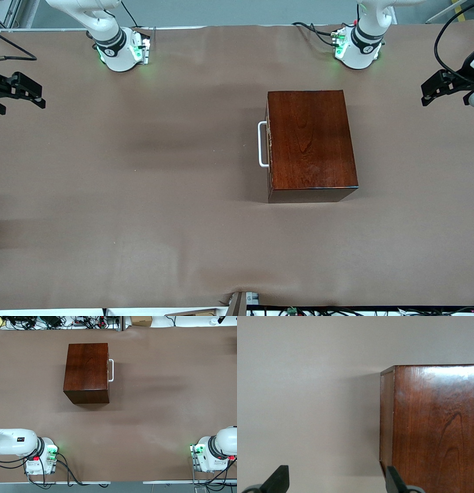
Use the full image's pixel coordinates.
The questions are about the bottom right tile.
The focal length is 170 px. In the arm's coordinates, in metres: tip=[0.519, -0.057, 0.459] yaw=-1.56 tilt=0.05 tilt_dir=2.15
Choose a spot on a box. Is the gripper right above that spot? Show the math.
Box: at (432, 436)
Spot straight below the gripper: (350, 414)
Offset right in the picture ~ 0.208 m
Offset up in the picture ~ -0.030 m
Picture right, in the arm's axes = (cos(yaw), sin(yaw)) = (cos(-1.56), sin(-1.56)) = (0.011, -1.000)
Picture up, in the arm's axes = (-sin(yaw), cos(yaw)) = (1.000, 0.011)
Move = offset right * picture right + offset up * picture up = 0.208 * (0.011, -1.000) + (-0.030) * (1.000, 0.011) = (-0.028, -0.208) m
New position = tip + move = (0.519, -0.057) + (-0.028, -0.208) = (0.491, -0.265) m
Length of the move = sqrt((-0.028)**2 + (-0.208)**2) = 0.210 m
Lined up (within 0.02 m)? 0.210 >= 0.02, so no
